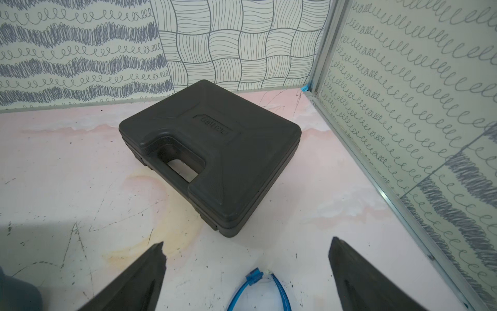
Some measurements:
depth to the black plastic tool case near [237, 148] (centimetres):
23.9
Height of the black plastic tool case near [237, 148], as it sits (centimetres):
6.5
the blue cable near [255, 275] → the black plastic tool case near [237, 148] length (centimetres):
13.9
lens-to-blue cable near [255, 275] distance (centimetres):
18.2
